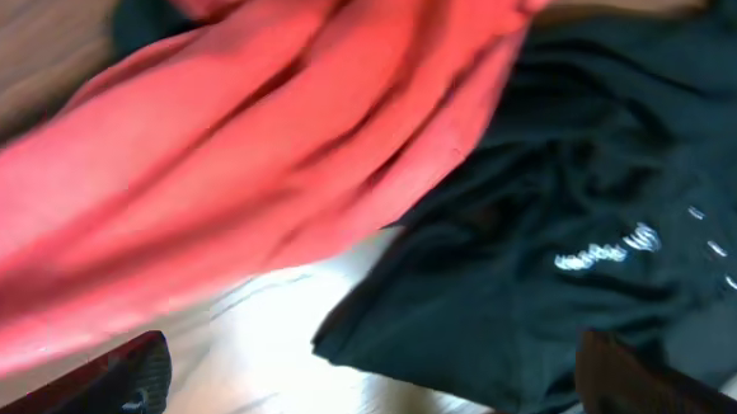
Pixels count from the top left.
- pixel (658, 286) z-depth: 12.5 in
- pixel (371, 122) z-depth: 10.1 in
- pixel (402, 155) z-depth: 10.4 in
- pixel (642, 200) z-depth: 11.1 in
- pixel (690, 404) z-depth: 2.5 in
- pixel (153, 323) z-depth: 11.2 in
